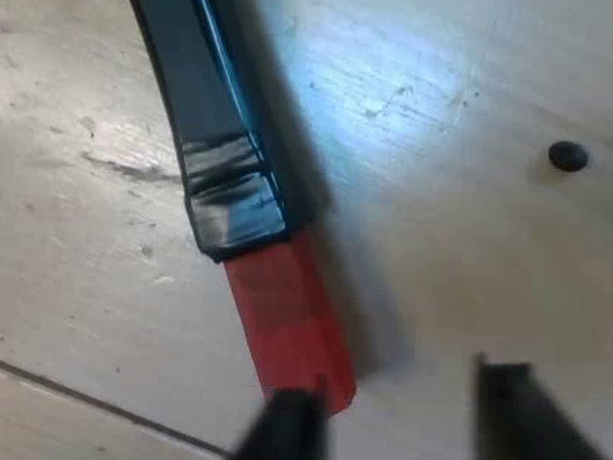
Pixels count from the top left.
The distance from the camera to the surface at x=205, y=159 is 8.8 inches.
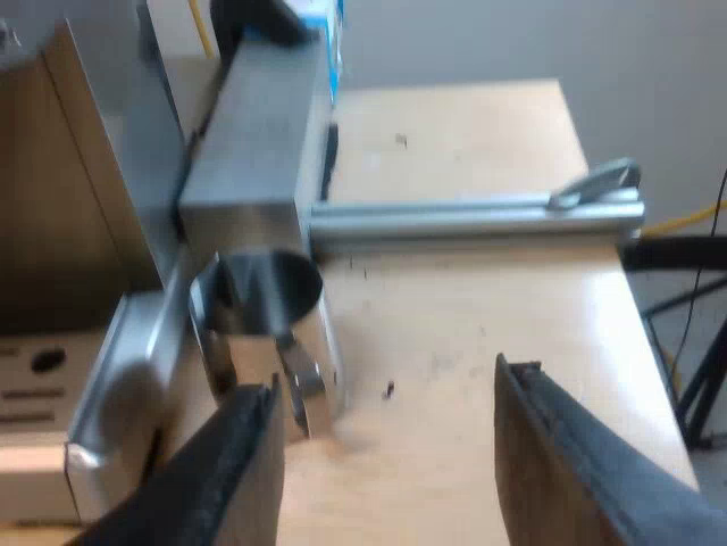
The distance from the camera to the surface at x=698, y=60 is 45.2 inches.
